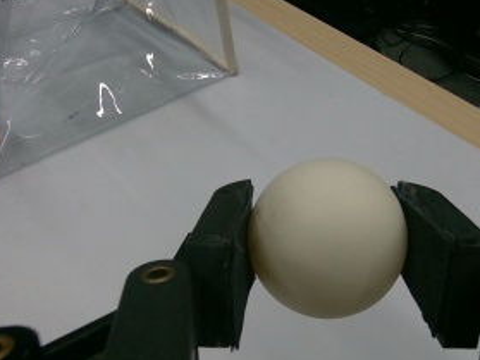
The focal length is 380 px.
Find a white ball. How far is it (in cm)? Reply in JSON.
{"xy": [327, 236], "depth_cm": 8.0}
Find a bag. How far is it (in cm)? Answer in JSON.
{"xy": [62, 55], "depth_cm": 39.0}
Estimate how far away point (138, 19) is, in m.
0.45
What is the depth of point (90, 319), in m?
0.22
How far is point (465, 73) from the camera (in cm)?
160.9
